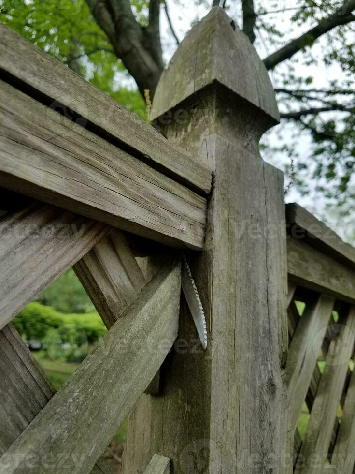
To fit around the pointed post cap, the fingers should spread 0.086 meters.
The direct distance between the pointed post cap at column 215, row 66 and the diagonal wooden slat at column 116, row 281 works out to 0.189 meters.
